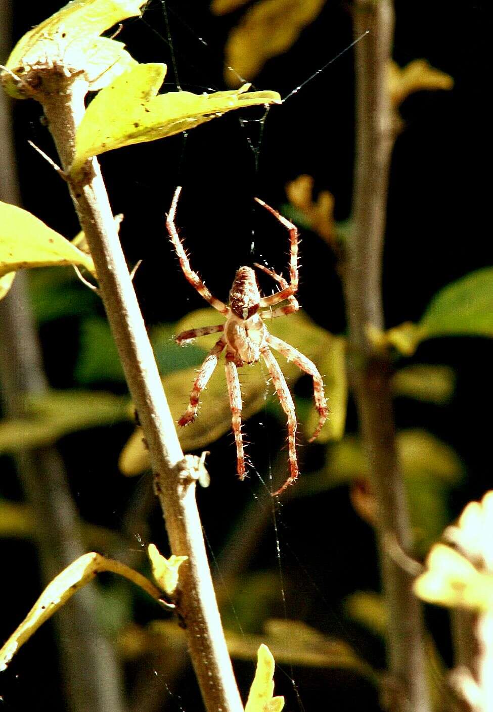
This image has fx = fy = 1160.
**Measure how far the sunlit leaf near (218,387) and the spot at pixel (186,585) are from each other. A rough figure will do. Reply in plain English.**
The segment joining the sunlit leaf near (218,387) and the spot at pixel (186,585) has a length of 48 mm.

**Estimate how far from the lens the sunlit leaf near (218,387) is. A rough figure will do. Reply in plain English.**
The image puts the sunlit leaf near (218,387) at a depth of 129 mm.

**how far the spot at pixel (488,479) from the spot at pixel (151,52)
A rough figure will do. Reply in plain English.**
Going straight from the spot at pixel (488,479) to the spot at pixel (151,52) covers 90 mm.

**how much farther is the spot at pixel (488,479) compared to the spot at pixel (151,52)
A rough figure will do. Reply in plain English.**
The difference in camera distance, the spot at pixel (488,479) minus the spot at pixel (151,52), is 47 mm.

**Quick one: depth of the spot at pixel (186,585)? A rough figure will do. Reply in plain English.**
The spot at pixel (186,585) lies at roughly 83 mm from the camera.

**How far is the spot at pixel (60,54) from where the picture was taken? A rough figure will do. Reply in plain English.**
From the lens, the spot at pixel (60,54) is about 81 mm away.

